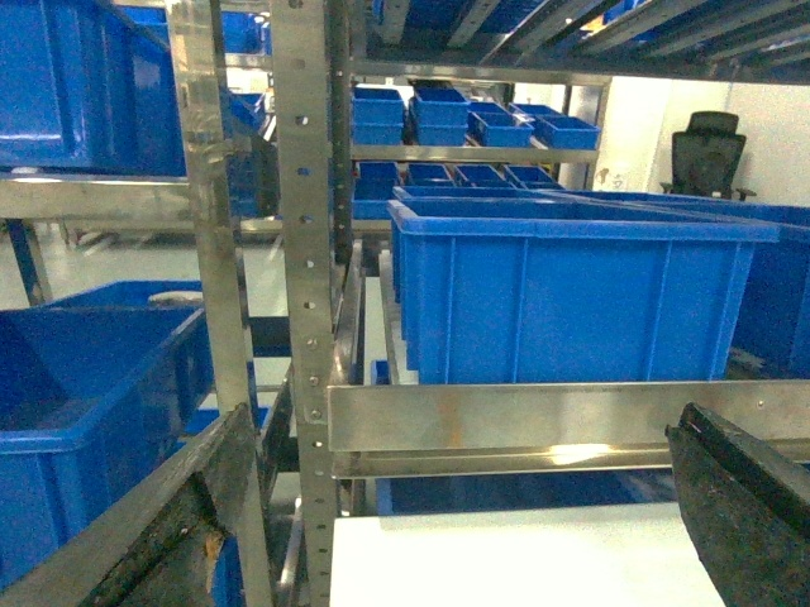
I need to line up with the blue crate near (570, 296). How far sideways, in centimetres?
=> 13.7 to the right
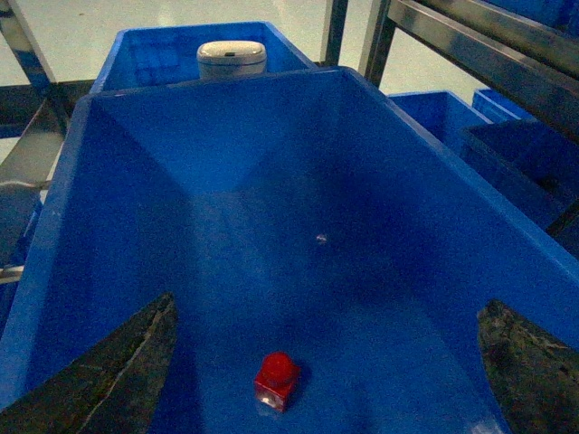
I need to line up with the red block. How far sideways, in centimetres?
=> 2.7 to the left
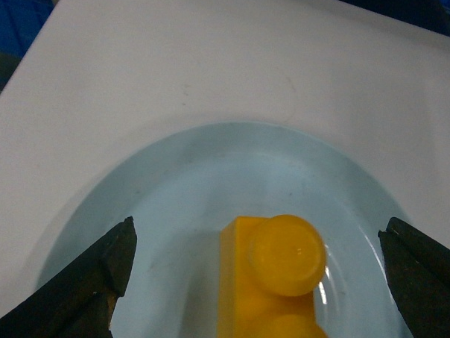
I need to line up with the glossy orange-yellow two-stud plastic brick near (273, 274). How far sideways, in centimetres?
=> 0.4 to the right
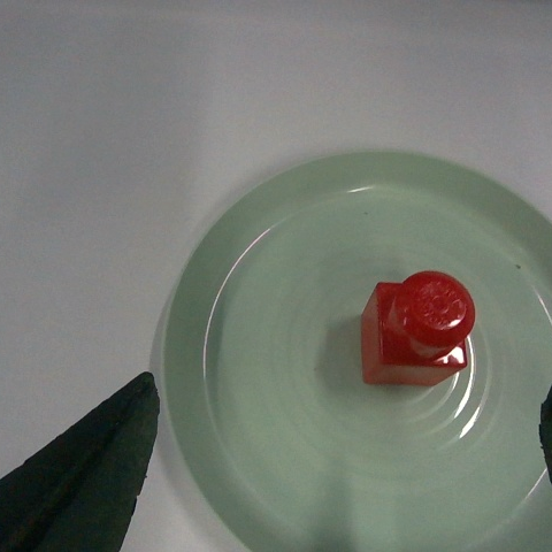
I need to line up with the green plate. How far sideways, in centimetres?
=> 2.1 to the left
